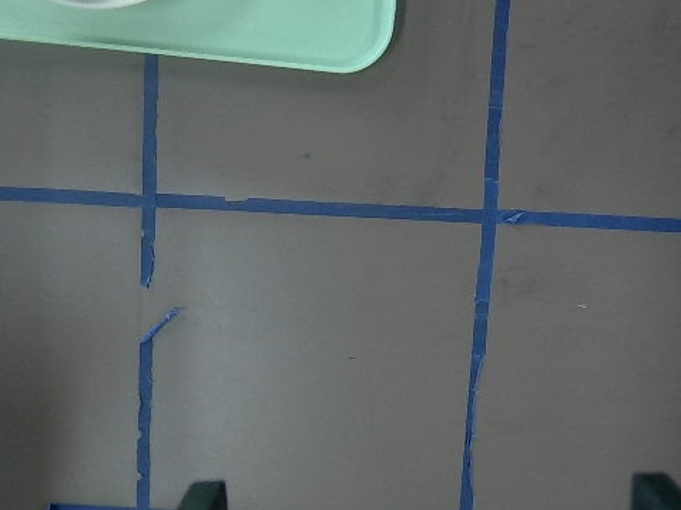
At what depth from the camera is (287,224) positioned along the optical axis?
47.5cm

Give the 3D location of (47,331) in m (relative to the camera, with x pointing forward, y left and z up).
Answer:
(0.494, 0.213, -0.056)

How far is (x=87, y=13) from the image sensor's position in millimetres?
466

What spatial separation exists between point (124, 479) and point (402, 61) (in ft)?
1.205

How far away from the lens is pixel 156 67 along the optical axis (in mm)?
468

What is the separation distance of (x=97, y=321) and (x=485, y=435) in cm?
29.6

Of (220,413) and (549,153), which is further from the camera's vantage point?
(220,413)

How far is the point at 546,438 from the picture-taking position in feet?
1.583

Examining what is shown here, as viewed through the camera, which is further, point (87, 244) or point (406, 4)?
point (87, 244)

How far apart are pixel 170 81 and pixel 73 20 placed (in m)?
0.077

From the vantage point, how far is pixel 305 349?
1.591ft

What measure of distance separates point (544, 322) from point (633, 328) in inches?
2.53

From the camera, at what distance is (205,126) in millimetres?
470

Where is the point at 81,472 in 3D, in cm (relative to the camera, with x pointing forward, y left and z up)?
(50.4, 19.3, -16.2)

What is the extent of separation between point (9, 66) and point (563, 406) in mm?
464

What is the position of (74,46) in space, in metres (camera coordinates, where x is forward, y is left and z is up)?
(0.469, 0.184, 0.145)

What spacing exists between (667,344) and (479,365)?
138mm

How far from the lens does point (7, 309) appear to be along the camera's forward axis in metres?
0.493

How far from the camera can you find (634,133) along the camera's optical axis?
45.4 cm

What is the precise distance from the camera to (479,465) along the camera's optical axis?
48.8 centimetres

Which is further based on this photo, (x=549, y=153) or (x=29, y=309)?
(x=29, y=309)
